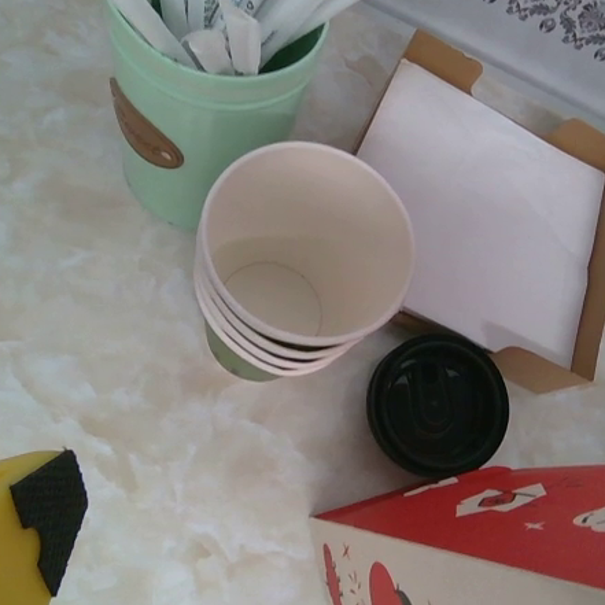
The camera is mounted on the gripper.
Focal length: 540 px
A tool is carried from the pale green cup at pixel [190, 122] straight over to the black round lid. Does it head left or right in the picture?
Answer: Right.
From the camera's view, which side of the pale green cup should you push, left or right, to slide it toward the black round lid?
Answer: Left.
